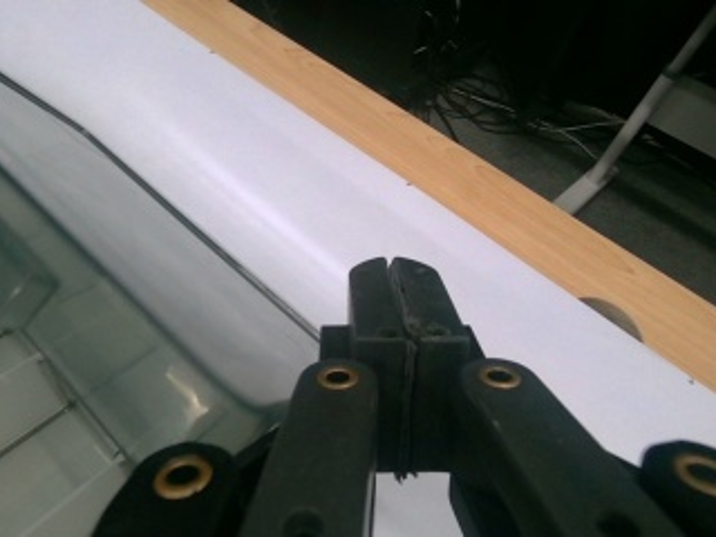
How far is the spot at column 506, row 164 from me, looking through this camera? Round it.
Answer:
Roughly 154 centimeters.
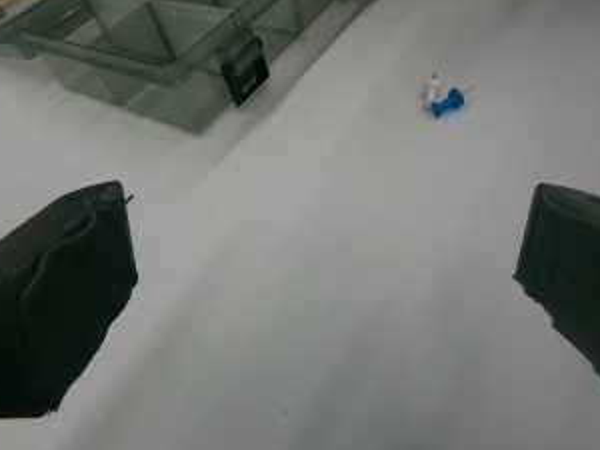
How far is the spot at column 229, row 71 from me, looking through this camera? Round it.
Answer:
Roughly 21 centimeters.
